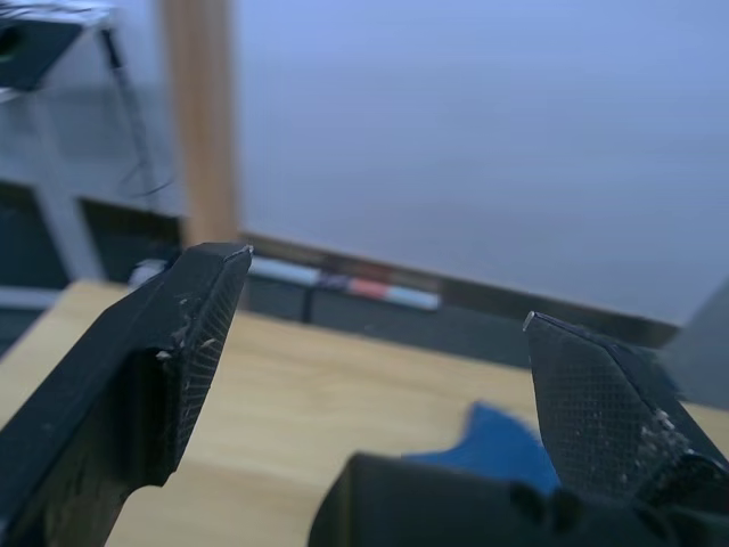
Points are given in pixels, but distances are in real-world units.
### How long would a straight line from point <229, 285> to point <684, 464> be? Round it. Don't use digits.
Seven centimetres.

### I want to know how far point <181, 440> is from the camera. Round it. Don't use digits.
Seven centimetres.

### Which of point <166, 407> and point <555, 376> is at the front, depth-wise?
Point <166, 407>.

